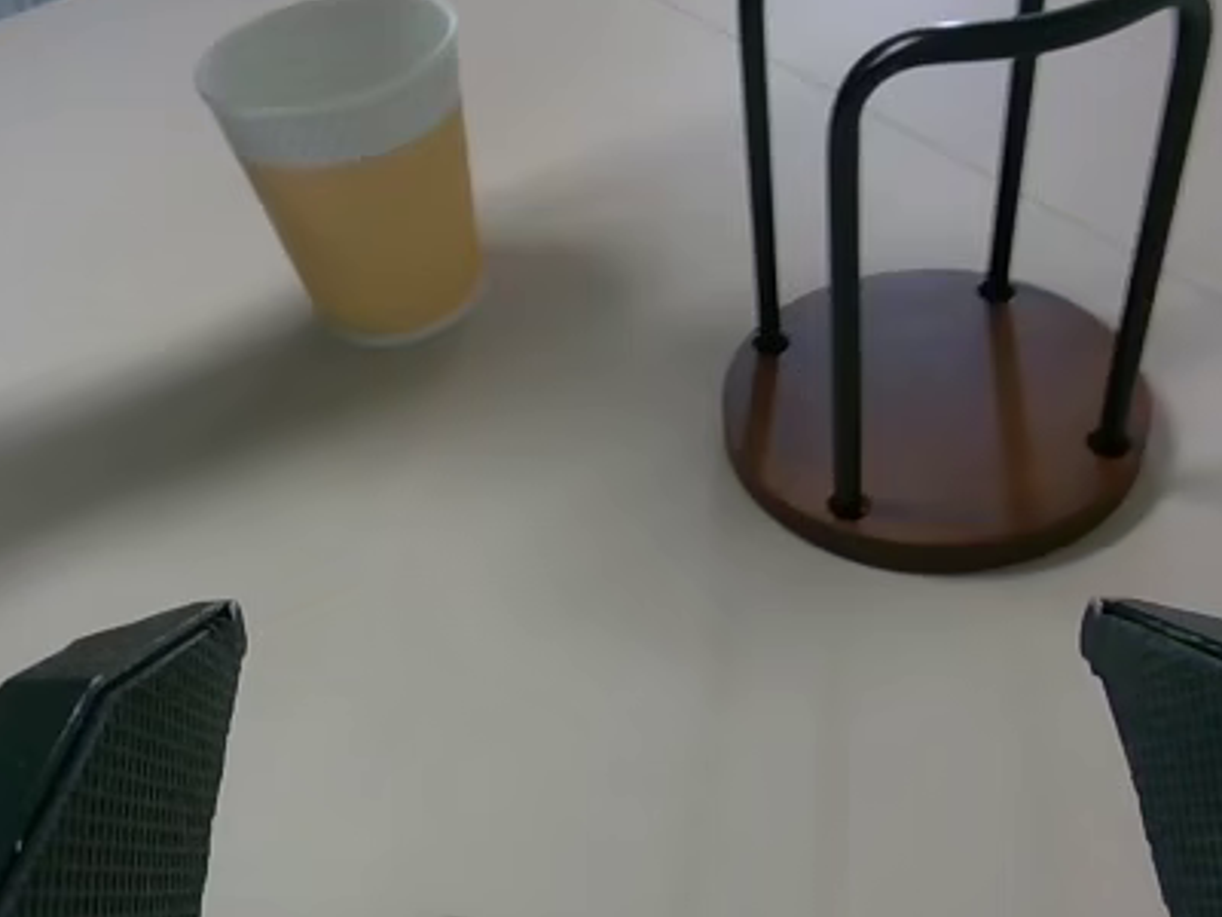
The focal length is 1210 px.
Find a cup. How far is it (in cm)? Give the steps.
Pixel: (368, 154)
Edges: (252, 180), (465, 158)
Apparent span = √((465 − 252)² + (180 − 158)²) = 214 px
Physical span ≈ 6.0 cm
Distance = focal length × physical span ÷ apparent span = 1210 × 6.0 ÷ 214 = 33.9 cm
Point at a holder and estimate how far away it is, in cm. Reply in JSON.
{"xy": [945, 453], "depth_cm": 28.6}
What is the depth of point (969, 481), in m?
0.28
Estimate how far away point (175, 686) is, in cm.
8.6
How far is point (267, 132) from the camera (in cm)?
32.5
